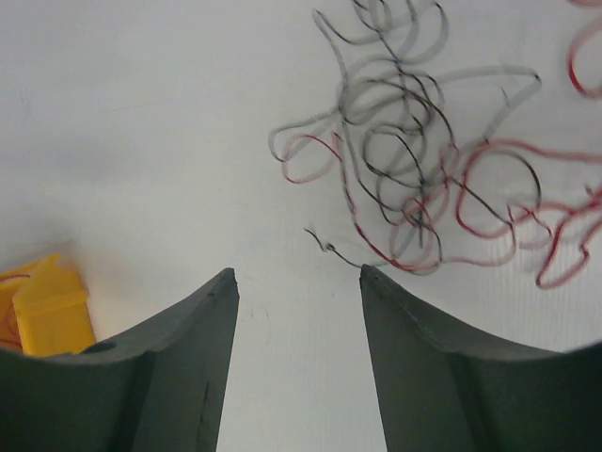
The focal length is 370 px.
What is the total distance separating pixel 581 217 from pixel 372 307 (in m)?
0.201

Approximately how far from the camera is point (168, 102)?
0.368 meters

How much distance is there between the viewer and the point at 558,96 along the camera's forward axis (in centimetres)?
24.0

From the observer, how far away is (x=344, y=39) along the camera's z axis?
29.2 cm

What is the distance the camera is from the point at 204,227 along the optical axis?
36.5 centimetres

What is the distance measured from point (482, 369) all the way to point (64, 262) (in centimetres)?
52.3

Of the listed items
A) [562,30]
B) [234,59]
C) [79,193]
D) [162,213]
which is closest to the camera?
[562,30]

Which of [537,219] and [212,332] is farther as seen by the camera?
[537,219]

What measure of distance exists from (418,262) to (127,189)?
1.030ft

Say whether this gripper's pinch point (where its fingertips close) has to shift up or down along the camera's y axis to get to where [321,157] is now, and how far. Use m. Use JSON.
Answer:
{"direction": "up", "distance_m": 0.079}

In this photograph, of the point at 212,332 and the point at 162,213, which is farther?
the point at 162,213

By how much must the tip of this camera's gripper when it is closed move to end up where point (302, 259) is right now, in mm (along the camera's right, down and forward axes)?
(2, 8, 176)

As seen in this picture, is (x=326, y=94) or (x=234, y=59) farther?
(x=234, y=59)

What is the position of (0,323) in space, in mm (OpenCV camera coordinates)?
(-380, 116, 458)

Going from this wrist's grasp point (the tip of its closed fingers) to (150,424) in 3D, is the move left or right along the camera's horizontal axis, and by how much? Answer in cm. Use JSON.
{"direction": "left", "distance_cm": 2.6}

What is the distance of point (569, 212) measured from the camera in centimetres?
24.3

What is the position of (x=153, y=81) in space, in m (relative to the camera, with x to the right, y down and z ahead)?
(-0.152, -0.153, 0.373)

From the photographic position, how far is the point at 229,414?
14.83 inches

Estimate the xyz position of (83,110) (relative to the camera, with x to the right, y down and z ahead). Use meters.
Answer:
(-0.252, -0.139, 0.419)

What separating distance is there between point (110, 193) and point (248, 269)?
19.6cm

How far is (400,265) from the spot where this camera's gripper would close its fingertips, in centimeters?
16.4

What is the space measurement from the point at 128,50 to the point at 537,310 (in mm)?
445

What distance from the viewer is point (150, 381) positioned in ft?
0.210

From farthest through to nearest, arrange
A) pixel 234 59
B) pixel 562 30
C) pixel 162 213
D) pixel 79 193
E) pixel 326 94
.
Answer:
pixel 79 193 > pixel 162 213 > pixel 234 59 > pixel 326 94 > pixel 562 30

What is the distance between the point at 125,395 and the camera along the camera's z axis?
2.16 inches

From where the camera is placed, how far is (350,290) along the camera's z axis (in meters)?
0.311
